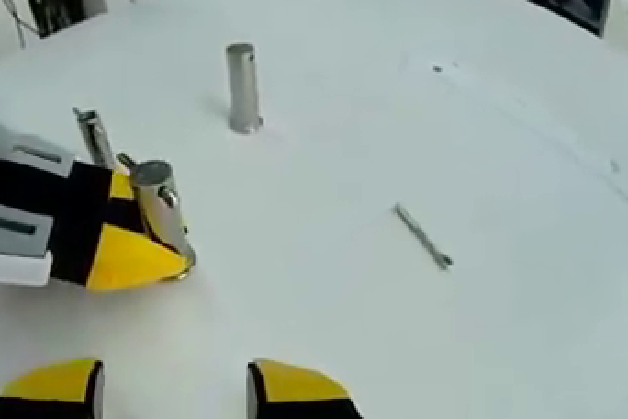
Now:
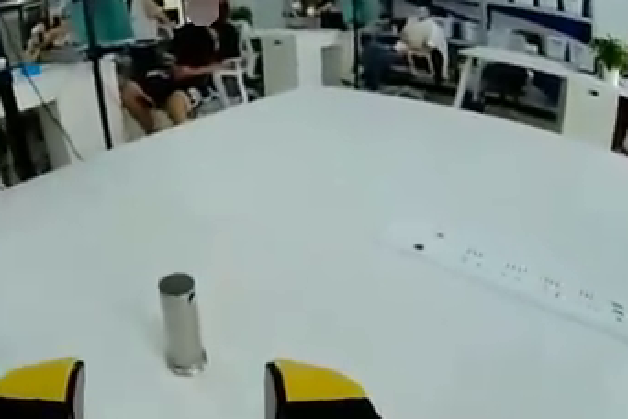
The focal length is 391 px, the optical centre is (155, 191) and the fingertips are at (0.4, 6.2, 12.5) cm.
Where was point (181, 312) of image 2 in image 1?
[243, 72]
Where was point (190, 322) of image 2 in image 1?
[249, 83]
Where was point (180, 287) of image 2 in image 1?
[243, 49]
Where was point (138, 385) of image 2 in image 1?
[202, 139]
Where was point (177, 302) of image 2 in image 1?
[239, 61]
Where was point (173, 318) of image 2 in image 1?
[235, 78]
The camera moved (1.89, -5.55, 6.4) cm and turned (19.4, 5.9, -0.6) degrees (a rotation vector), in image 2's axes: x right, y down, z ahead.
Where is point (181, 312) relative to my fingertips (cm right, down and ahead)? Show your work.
Same point in image 1: (243, 72)
Lens distortion: too large to triangulate
Depth ≈ 20.0 cm
Right of the camera ≈ 1.4 cm
Down from the camera ≈ 6.4 cm
From the fingertips = (right, down, depth) − fingertips = (1.4, 6.4, 20.0) − (0.4, 6.2, 12.5) = (1.0, 0.2, 7.5) cm
Between the fingers? no
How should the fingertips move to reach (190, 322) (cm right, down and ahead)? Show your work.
Same point in image 1: (249, 83)
Lens distortion: too large to triangulate
Depth ≈ 20.4 cm
Right of the camera ≈ 1.9 cm
Down from the camera ≈ 7.1 cm
From the fingertips = (right, down, depth) − fingertips = (1.9, 7.1, 20.4) − (0.4, 6.2, 12.5) = (1.5, 0.9, 7.9) cm
Between the fingers? no
